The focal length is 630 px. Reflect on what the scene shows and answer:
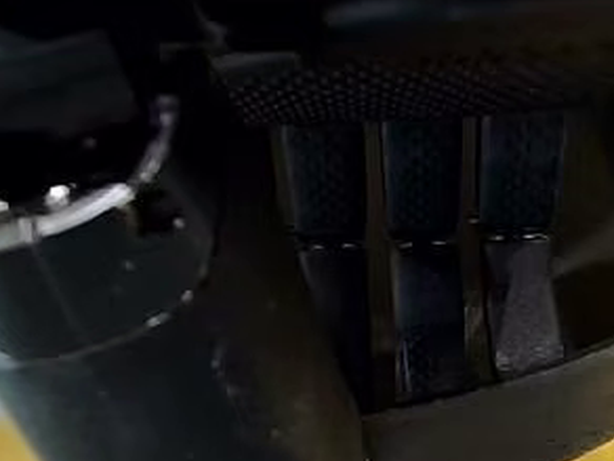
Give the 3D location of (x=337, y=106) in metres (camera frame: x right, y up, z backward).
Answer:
(0.003, 0.013, -0.070)

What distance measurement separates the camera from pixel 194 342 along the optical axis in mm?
53

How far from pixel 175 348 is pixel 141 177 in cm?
1.4

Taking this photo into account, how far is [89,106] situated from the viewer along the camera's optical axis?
0.056 meters

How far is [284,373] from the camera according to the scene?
6.0 centimetres

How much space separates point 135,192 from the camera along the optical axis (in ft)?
0.167

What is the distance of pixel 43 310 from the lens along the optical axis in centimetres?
5.0

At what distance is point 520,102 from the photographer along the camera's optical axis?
2.87 inches

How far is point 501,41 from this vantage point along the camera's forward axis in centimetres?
6.0

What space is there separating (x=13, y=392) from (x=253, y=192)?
0.091 feet

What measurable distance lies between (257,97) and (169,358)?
0.092ft

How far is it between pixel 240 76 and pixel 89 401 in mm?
33

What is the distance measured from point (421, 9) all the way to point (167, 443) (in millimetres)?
42

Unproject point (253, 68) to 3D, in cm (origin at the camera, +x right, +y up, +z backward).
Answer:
(-0.5, 1.5, -6.3)

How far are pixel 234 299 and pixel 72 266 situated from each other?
0.044ft

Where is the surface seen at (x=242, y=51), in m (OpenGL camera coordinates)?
(-0.005, 0.015, -0.061)

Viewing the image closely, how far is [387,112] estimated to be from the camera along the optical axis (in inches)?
2.86

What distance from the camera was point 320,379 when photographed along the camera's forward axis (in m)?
0.064
